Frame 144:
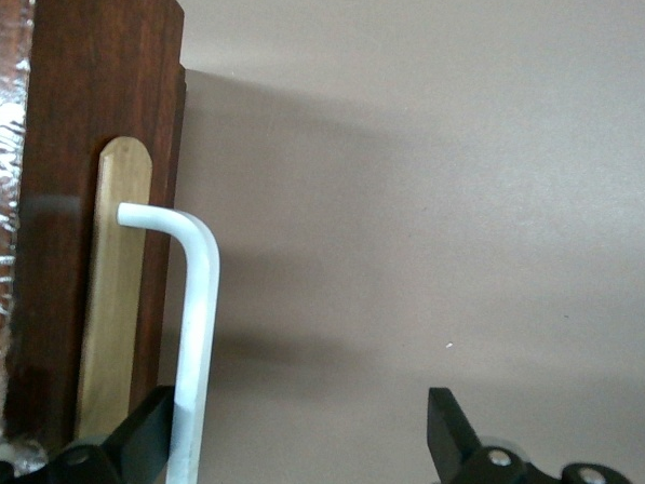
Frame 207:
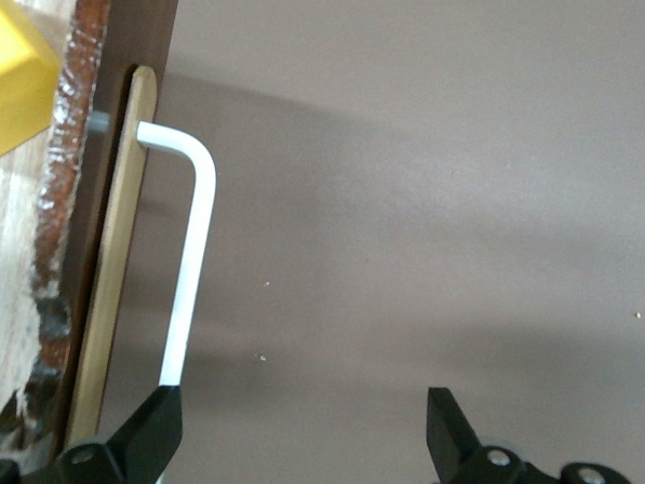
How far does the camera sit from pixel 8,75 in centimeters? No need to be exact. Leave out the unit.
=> 14
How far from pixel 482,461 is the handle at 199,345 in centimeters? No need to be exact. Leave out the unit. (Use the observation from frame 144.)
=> 9
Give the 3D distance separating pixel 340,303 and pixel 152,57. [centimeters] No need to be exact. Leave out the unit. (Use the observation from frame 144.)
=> 18
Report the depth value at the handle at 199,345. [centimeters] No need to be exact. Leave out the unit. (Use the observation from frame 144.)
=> 14
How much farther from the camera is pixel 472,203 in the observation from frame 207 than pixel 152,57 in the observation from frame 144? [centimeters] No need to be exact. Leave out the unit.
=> 16
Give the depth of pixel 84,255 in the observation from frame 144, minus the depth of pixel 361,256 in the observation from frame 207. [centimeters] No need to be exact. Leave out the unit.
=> -18
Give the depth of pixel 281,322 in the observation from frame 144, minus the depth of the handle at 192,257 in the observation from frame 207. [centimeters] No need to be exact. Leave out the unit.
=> 13
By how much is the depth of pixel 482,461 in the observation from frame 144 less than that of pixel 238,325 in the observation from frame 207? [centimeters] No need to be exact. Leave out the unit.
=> 20
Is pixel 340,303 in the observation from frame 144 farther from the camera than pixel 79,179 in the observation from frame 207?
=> yep
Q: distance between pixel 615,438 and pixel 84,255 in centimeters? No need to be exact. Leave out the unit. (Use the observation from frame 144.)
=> 32
